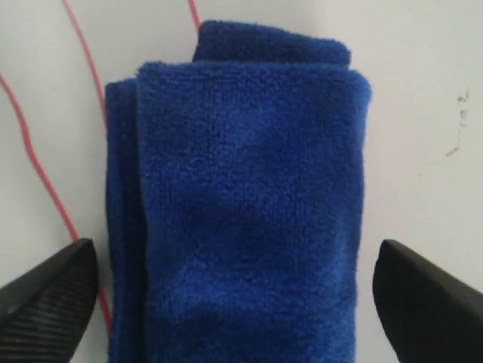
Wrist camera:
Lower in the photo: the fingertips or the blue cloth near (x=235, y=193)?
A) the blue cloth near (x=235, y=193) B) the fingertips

B

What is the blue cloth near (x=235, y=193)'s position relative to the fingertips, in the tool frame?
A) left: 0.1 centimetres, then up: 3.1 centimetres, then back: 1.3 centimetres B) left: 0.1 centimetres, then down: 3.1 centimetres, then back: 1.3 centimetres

A

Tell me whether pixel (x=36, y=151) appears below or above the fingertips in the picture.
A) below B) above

B

